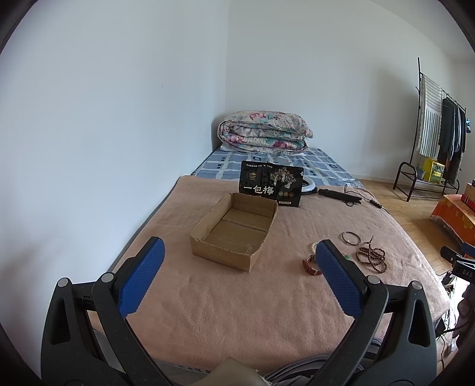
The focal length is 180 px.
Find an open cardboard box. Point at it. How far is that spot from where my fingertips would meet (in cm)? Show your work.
Where the fingertips would meet: pixel (237, 235), depth ≈ 13.1 cm
Open cardboard box: pixel (234, 227), depth ≈ 54.0 cm
Ahead = object depth − fingertip depth = 54.0 − 13.1 = 40.9 cm
Right of the fingertips ≈ -1.0 cm
Down from the fingertips ≈ 8.5 cm
Total distance = √(ahead² + right² + down²) = √(40.9² + (-1.0)² + 8.5²) = 41.8 cm
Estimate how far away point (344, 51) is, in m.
1.31
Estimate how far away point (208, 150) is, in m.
1.33
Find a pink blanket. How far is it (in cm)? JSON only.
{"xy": [237, 297], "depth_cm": 33.2}
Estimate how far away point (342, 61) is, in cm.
136.5
